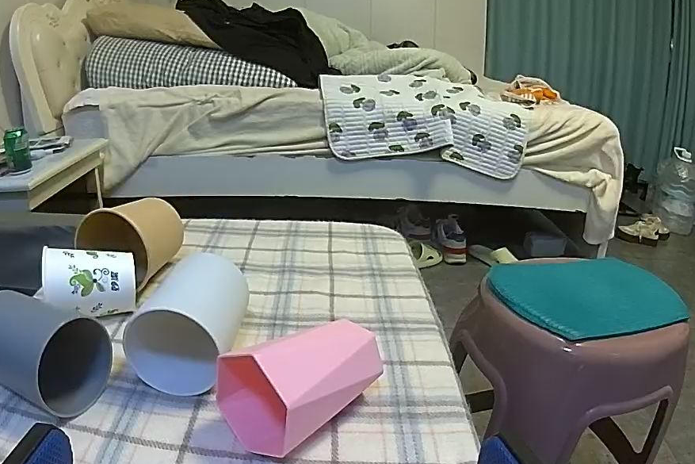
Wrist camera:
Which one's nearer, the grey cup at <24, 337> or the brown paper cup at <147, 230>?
the grey cup
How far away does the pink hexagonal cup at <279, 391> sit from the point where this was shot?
about 0.252 m
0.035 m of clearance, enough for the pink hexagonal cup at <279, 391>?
no
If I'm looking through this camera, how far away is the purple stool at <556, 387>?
about 0.467 m
